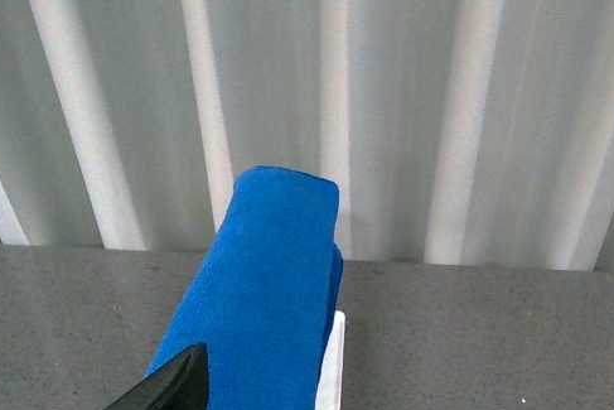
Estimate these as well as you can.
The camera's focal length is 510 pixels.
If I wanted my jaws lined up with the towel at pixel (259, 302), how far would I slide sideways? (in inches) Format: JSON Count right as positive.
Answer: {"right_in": -3.1}
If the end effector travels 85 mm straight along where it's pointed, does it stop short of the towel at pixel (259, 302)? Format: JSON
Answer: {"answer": true}
